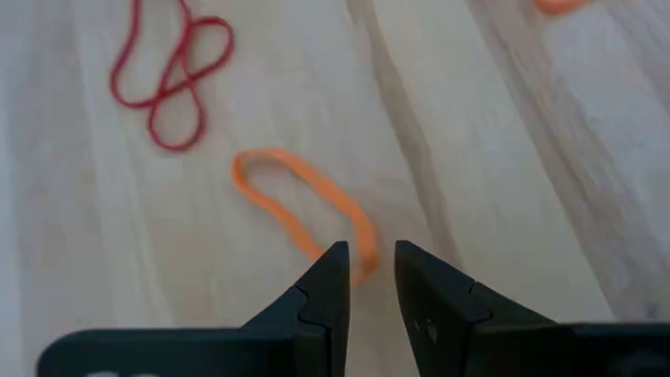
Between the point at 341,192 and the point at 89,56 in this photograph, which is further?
the point at 89,56

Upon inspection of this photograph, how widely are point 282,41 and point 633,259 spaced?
162mm

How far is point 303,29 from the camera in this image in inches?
6.10

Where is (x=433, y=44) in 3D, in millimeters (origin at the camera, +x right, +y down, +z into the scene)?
(40, -62, 142)

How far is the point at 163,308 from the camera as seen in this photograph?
141 mm

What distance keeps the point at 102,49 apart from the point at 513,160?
0.205 m

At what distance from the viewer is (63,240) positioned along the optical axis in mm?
157

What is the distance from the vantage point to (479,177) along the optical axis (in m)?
0.128

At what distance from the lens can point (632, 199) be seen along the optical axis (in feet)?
0.383

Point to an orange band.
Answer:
[303,209]

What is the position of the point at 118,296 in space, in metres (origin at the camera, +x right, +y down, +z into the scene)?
(-0.095, 0.046, 0.146)

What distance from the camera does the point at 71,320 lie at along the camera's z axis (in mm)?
148

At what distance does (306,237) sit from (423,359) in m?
0.067

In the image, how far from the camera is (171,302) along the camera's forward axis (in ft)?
0.463

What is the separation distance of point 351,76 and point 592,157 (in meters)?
0.097

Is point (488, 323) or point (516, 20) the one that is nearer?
point (488, 323)

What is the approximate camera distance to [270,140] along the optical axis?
0.483 feet

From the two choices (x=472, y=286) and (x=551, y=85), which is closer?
(x=472, y=286)
